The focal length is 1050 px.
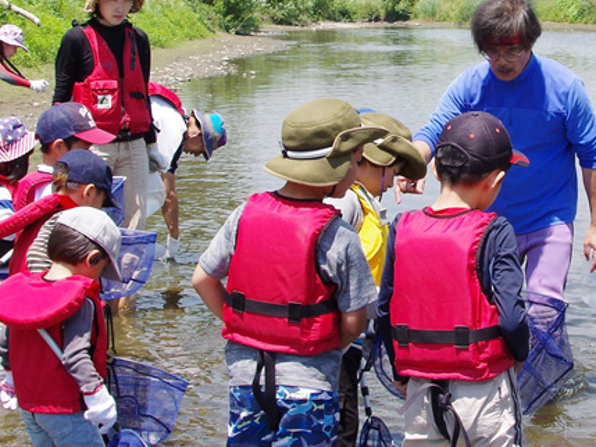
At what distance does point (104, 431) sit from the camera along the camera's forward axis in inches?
157

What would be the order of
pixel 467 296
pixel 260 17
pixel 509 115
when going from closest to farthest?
pixel 467 296 → pixel 509 115 → pixel 260 17

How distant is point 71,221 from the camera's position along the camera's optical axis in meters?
3.96

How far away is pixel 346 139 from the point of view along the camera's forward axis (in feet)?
12.2

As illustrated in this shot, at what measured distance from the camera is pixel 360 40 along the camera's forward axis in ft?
143

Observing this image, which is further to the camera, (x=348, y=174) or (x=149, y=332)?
(x=149, y=332)

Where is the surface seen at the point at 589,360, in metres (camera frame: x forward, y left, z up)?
(6.57, -1.82, -0.85)

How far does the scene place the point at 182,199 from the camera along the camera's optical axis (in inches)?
433

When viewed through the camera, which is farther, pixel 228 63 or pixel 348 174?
pixel 228 63

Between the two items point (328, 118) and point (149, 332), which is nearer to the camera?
point (328, 118)

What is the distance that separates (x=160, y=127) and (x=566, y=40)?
37952 mm

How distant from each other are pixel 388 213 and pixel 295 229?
21.6 ft

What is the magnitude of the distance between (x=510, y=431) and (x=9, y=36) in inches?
302

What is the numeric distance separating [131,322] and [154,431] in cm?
261

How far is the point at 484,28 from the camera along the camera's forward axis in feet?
16.0

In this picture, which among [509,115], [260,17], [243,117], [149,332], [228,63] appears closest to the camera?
[509,115]

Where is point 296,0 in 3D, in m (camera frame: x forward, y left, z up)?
(53.98, 0.05, 11.56)

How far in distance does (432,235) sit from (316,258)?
0.44m

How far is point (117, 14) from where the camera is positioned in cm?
658

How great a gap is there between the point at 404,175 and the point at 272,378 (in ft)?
3.35

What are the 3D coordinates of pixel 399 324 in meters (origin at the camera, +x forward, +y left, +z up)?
(3.53, -0.34, -0.33)

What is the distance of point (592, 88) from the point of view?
22684 mm

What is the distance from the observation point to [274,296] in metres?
3.67
